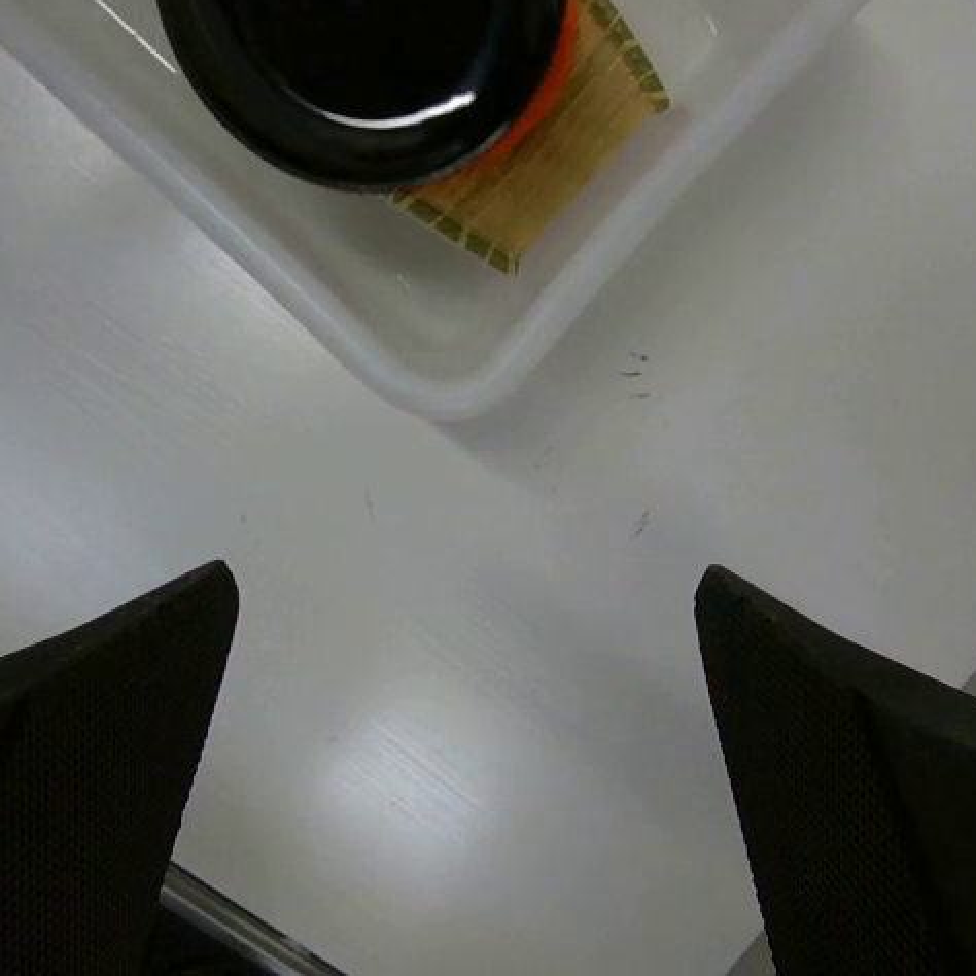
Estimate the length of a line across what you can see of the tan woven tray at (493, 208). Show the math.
Actual span ≈ 14.2 cm
Edge pixels: (452, 240), (631, 36)
Apparent span = √((631 − 452)² + (240 − 36)²) = 271 px
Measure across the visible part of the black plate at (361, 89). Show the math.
Actual span ≈ 12.9 cm
Edge pixels: (194, 88), (538, 88)
Apparent span = 538 − 194 = 344 px
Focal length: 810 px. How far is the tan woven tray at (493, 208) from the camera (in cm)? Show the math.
Depth = focal length × actual span / apparent span = 810 × 14.2 / 271 = 42.4 cm
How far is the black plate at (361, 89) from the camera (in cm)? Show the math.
Depth = focal length × actual span / apparent span = 810 × 12.9 / 344 = 30.4 cm
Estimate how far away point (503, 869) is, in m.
0.500
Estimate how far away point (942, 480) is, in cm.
49.8
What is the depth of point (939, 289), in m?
0.486
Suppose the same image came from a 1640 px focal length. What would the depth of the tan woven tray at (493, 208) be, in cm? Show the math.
Depth = focal length × actual span / apparent span = 1640 × 14.2 / 271 = 85.9 cm
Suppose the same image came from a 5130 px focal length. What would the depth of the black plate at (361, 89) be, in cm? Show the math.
Depth = focal length × actual span / apparent span = 5130 × 12.9 / 344 = 192.4 cm
